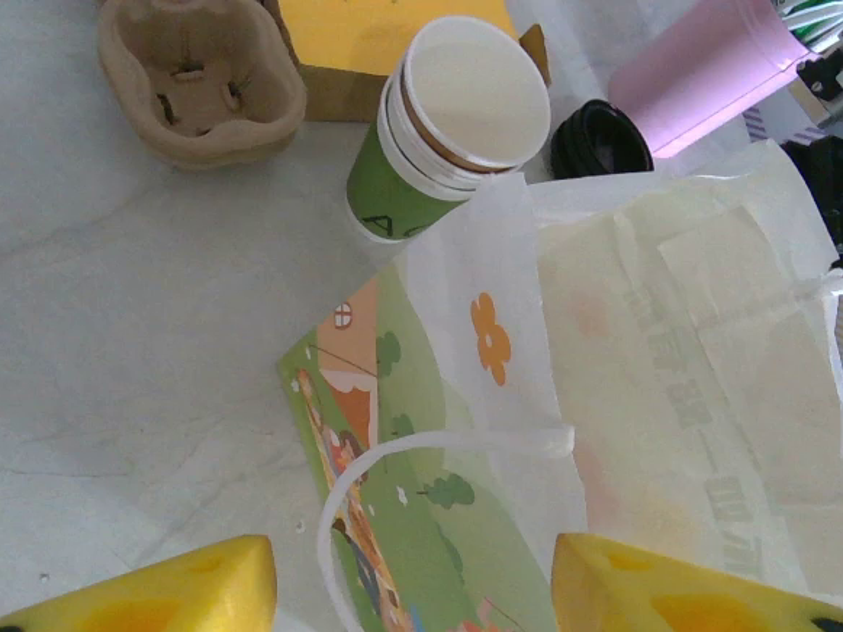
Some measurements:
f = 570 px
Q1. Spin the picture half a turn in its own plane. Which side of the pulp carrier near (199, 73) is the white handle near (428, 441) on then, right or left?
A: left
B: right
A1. A

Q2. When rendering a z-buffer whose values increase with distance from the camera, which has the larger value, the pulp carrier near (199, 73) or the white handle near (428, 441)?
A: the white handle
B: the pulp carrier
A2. B

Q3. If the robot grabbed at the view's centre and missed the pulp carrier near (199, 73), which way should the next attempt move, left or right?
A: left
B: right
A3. A

